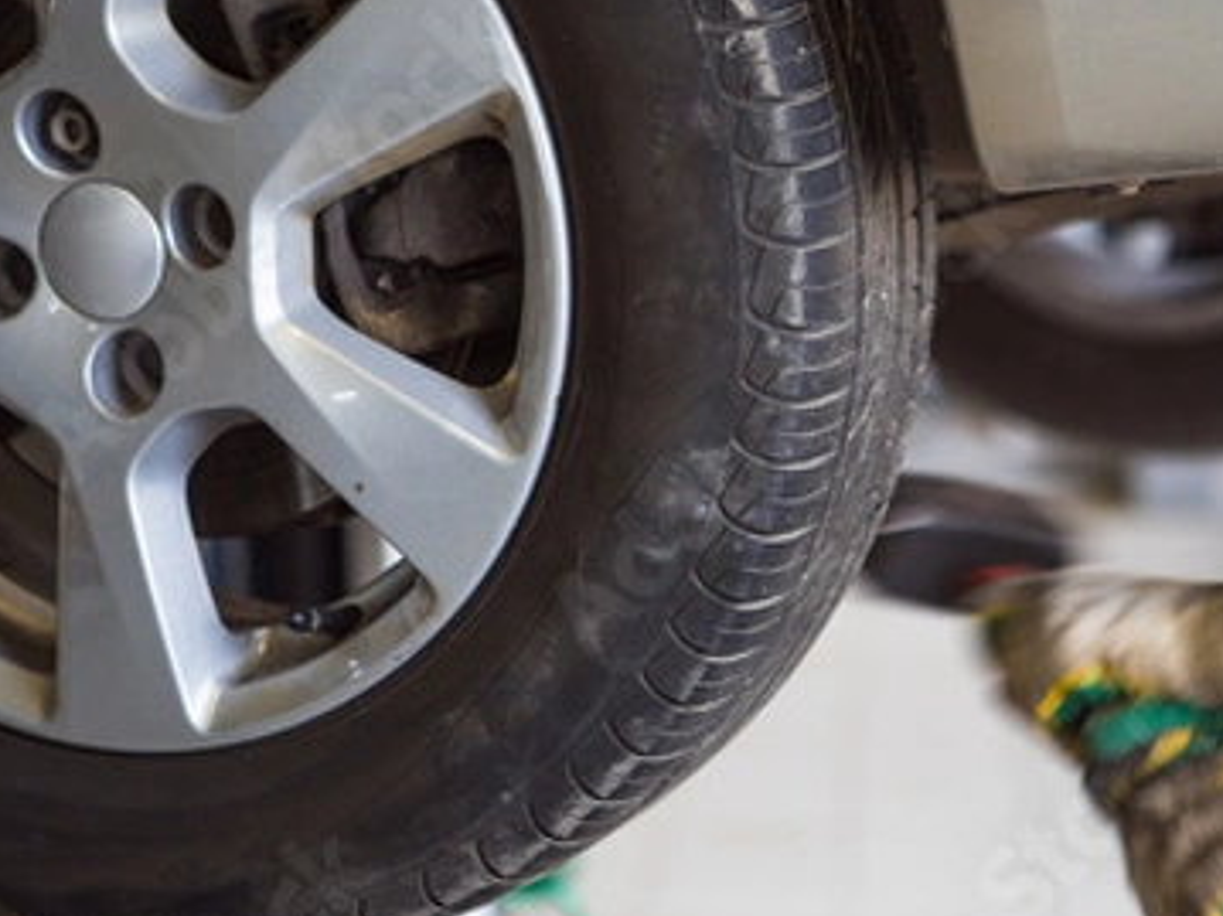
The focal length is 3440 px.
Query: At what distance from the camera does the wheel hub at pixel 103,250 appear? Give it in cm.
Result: 140.4 centimetres
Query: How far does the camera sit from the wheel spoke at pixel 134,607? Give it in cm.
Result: 143.9 centimetres
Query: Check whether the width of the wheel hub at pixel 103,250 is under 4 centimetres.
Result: no
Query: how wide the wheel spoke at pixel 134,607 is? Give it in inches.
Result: 2.5 inches
